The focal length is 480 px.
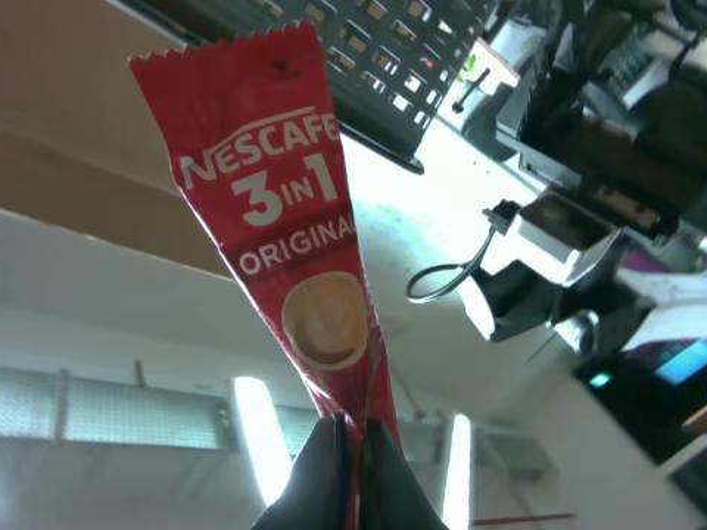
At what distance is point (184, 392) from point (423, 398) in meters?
1.581

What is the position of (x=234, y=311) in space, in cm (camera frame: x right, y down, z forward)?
(-62.6, 24.4, 252.1)

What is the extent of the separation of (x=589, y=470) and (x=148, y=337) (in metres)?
2.982

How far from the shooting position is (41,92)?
0.688m

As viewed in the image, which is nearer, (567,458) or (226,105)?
(226,105)

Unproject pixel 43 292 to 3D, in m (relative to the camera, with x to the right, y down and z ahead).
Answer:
(-1.394, 0.122, 2.127)

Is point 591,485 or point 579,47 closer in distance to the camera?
point 579,47

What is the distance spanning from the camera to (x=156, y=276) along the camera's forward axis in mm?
2266

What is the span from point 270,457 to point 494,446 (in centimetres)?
170.8

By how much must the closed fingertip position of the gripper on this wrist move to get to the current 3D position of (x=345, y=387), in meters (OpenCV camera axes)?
(-0.001, -0.010, -0.001)

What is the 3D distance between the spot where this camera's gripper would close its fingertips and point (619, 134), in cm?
27.1

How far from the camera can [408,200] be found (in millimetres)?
2311

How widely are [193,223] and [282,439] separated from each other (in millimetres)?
1799

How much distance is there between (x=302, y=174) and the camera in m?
0.092

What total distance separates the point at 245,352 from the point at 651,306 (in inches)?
98.55

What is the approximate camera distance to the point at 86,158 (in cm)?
75.9

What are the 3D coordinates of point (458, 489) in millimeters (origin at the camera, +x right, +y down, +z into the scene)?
(625, 1334, 2832)

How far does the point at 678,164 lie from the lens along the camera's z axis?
0.273 meters

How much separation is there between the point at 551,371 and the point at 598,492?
837 millimetres

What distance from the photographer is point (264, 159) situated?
90 mm

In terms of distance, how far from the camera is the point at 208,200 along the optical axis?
0.295 feet

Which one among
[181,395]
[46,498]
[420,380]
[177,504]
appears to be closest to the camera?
[46,498]

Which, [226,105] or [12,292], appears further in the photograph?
[12,292]

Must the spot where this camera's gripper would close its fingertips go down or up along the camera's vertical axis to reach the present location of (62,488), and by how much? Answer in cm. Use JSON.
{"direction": "down", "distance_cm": 80.8}

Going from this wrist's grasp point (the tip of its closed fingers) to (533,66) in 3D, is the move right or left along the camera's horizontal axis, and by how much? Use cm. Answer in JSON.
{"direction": "right", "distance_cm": 10.5}

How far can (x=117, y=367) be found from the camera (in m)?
2.213

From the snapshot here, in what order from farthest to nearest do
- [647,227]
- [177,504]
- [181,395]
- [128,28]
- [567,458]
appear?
[567,458], [181,395], [177,504], [128,28], [647,227]
